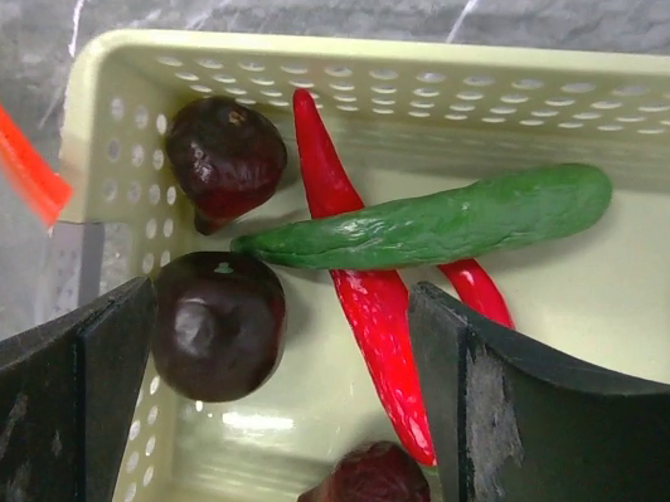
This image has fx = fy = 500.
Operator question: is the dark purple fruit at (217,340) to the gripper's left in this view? Yes.
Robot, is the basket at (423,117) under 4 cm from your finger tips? No.
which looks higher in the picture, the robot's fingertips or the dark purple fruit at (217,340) The robot's fingertips.
